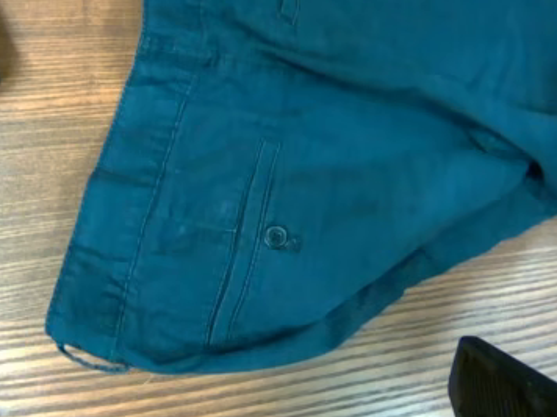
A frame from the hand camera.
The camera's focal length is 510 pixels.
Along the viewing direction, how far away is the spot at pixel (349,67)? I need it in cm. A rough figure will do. 35
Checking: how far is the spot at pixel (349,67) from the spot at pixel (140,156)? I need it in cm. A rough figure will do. 15
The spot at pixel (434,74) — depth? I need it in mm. 374
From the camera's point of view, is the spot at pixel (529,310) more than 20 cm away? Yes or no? Yes.
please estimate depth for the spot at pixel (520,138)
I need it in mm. 389
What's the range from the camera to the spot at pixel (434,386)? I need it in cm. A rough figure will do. 38
